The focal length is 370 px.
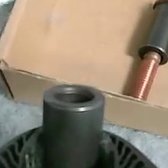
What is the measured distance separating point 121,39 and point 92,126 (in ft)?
0.38

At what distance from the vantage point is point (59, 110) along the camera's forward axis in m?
0.11

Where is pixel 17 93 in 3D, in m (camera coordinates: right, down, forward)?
(-0.034, 0.005, 0.188)

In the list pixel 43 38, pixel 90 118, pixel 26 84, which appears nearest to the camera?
pixel 90 118

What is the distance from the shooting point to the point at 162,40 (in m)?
0.20

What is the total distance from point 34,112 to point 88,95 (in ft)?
0.28

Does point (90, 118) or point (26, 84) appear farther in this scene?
point (26, 84)

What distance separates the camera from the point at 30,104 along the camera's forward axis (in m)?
0.20

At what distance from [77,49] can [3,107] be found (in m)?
0.05

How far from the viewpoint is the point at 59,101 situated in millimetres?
118

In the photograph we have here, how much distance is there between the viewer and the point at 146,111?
16.5 cm

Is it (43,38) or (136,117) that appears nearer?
(136,117)

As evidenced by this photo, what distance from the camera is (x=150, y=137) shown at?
18.9 cm

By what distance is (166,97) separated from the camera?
19.9 cm

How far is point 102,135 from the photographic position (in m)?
0.12

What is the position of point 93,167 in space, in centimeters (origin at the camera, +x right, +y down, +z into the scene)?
(0.3, 2.6, 11.5)

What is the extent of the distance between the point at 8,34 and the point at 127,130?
7.7cm

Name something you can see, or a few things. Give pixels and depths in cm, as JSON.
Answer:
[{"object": "box", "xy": [66, 5], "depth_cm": 23.0}, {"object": "upright black sleeve", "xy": [72, 135], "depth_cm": 10.8}]
